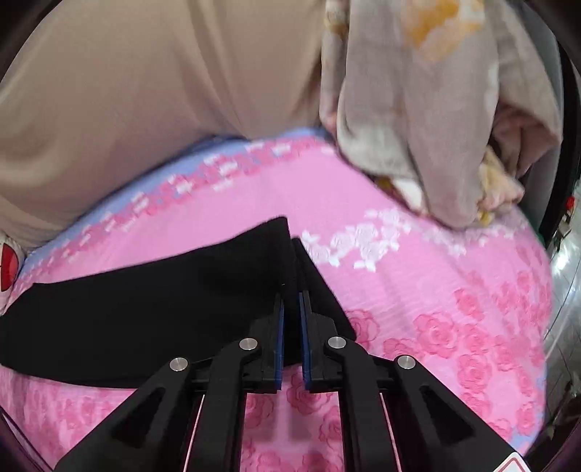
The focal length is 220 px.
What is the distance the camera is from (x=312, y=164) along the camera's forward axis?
34.3cm

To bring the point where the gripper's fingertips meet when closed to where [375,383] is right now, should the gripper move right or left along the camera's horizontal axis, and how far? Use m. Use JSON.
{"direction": "right", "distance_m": 0.025}

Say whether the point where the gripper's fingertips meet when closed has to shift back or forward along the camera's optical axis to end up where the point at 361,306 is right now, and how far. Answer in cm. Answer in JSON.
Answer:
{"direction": "forward", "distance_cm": 4.4}

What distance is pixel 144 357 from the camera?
0.516 feet

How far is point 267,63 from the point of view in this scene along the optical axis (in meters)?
0.314

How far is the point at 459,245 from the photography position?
252 mm

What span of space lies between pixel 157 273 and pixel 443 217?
0.383 meters

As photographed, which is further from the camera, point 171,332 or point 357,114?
point 357,114

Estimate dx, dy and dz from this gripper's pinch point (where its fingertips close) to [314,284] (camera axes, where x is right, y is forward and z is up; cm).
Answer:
(1.9, 5.5, 0.3)

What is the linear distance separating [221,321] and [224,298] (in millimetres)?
23

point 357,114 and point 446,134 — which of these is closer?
point 446,134

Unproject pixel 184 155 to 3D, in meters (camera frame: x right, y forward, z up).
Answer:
(-0.254, 0.465, 0.213)

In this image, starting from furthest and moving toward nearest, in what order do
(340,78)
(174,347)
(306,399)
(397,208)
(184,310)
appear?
(340,78) → (397,208) → (184,310) → (174,347) → (306,399)

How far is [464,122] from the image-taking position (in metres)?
0.170

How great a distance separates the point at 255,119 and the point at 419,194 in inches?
13.38

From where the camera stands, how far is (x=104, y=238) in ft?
1.087

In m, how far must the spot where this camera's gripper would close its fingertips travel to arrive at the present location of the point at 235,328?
0.071

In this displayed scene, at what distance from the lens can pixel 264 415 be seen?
125mm

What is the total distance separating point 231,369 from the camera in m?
0.063

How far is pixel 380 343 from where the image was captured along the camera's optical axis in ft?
0.485

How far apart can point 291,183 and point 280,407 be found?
0.278 metres

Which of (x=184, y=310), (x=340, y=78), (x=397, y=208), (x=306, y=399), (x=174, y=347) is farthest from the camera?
(x=340, y=78)

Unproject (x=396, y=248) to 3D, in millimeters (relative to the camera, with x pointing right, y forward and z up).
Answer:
(106, 206, -5)

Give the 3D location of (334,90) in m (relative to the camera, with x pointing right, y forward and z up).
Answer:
(0.076, 0.313, 0.263)

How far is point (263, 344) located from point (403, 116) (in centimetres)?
33.5

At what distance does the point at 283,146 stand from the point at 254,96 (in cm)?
12.1

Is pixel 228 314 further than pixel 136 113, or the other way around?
pixel 136 113
